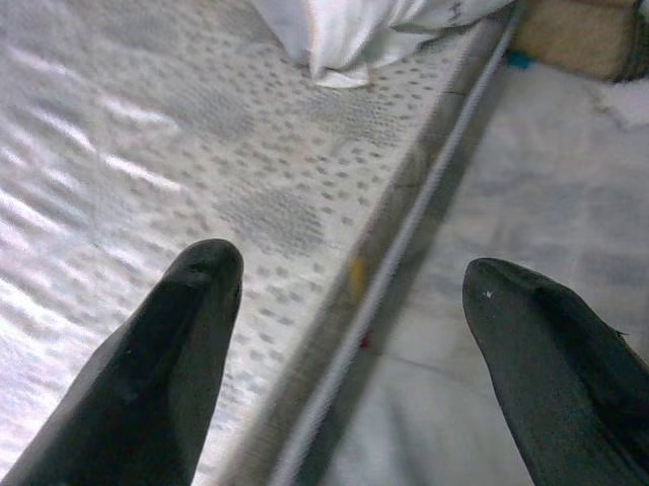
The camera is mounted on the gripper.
The camera sees the point at (244, 133) at a depth of 40 cm.
In camera coordinates, the point at (24, 58) has a depth of 44 cm.
The camera depth at the point at (323, 350) is 32 cm.
When the point at (65, 339) and the point at (563, 299) are compared by distance to the camera, the closer is the point at (563, 299).
